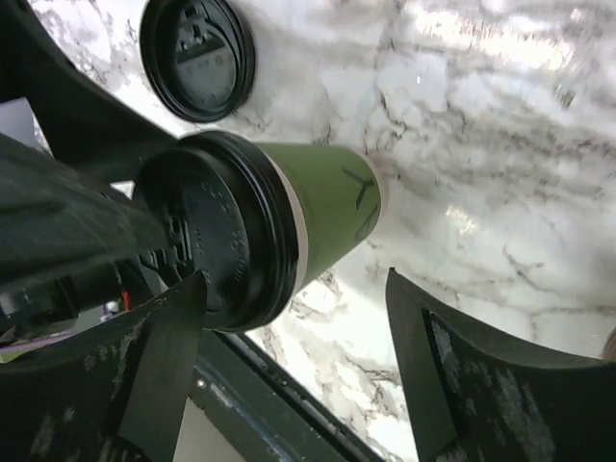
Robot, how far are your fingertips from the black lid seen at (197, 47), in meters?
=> 0.214 m
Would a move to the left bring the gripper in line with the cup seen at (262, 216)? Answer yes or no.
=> Yes
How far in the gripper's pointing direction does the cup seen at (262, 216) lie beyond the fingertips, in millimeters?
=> 15 mm
